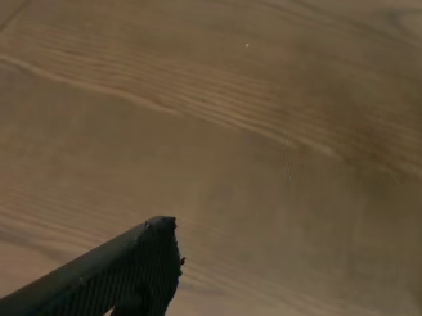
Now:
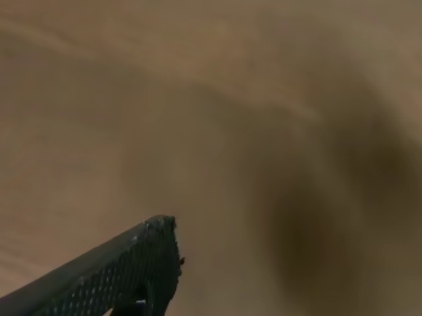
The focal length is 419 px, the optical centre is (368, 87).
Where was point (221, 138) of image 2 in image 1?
[268, 172]
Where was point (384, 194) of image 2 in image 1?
[378, 209]
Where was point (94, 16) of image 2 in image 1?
[174, 82]
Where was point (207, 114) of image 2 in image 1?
[257, 155]
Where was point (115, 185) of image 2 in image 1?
[203, 207]
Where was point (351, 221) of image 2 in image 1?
[356, 229]
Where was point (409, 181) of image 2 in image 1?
[396, 199]
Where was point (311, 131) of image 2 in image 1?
[328, 165]
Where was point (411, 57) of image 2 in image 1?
[402, 101]
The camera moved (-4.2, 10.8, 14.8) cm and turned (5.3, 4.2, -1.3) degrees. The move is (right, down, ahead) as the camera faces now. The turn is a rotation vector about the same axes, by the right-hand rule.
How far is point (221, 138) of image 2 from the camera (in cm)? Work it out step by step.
Same point in image 1: (268, 172)
Lens distortion: small
Without the rotation = (268, 172) rotated by (-5.3, -4.2, 1.3) degrees = (230, 213)
Parallax in y = 213 - 138 = 75 px
Pixels from centre = 213 - 87 = 126 px
Depth = (focal length · move down - pixels from centre · move ahead) / parallax = (419 · 10.8 - 126 · 14.8) / 75 = (4525.2 - 1864.8) / 75 = 2660.4 / 75 = 35.5 cm
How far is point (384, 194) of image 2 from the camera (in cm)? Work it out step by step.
Same point in image 1: (378, 209)
Lens distortion: small
Without the rotation = (378, 209) rotated by (-5.3, -4.2, 1.3) degrees = (344, 252)
Parallax in y = 252 - 194 = 58 px
Pixels from centre = 252 - 87 = 165 px
Depth = (focal length · move down - pixels from centre · move ahead) / parallax = (419 · 10.8 - 165 · 14.8) / 58 = (4525.2 - 2442) / 58 = 2083.2 / 58 = 35.9 cm
